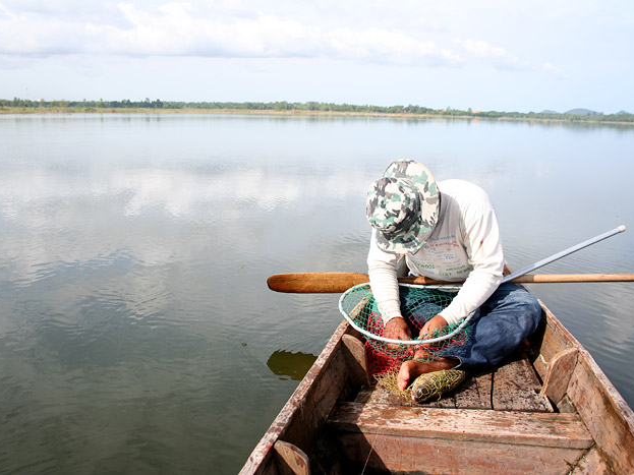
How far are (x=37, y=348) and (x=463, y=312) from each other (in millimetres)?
3744

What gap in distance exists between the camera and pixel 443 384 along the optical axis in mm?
2765

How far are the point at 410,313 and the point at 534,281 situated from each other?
91 cm

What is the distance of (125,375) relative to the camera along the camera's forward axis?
408 centimetres

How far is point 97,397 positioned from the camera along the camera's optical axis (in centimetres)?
382

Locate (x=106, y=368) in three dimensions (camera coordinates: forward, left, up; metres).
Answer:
(4.17, 1.78, -1.11)

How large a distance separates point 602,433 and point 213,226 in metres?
6.64

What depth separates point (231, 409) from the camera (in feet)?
12.3

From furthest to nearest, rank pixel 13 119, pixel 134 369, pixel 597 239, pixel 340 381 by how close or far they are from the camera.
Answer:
pixel 13 119, pixel 134 369, pixel 597 239, pixel 340 381

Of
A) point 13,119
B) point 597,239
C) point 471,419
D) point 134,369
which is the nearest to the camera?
point 471,419

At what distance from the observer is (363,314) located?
368 cm

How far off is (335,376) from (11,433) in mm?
2359

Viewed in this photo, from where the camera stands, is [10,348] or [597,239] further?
[10,348]

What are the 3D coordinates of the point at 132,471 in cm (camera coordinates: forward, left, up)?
(314, 117, -149)

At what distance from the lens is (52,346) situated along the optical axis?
4453 mm

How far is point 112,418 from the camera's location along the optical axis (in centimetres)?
359

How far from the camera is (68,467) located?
3156 mm

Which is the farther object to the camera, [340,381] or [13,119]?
[13,119]

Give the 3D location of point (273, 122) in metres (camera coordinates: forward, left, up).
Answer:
(48.05, 4.26, 11.22)

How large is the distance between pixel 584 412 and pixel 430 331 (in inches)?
34.7

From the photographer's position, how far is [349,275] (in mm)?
3905

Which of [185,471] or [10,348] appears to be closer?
[185,471]

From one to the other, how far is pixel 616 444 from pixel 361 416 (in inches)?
46.3
